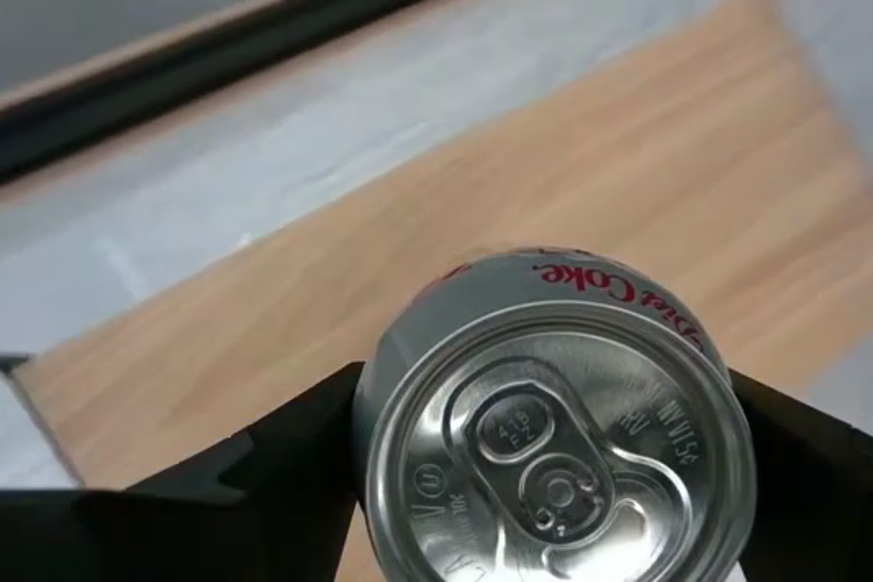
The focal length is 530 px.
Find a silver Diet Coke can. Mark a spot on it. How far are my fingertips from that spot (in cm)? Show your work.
Where the fingertips would meet: at (520, 385), depth: about 11.0 cm
Silver Diet Coke can: at (557, 443), depth: about 7.6 cm
Ahead = object depth - fingertip depth = 7.6 - 11.0 = -3.4 cm
Right of the fingertips: about 0.2 cm
Down from the fingertips: about 0.3 cm
Total distance = sqrt(ahead^2 + right^2 + down^2) = sqrt((-3.4)^2 + 0.2^2 + 0.3^2) = 3.4 cm
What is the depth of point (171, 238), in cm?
23.6
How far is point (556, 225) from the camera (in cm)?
24.2
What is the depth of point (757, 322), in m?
0.26
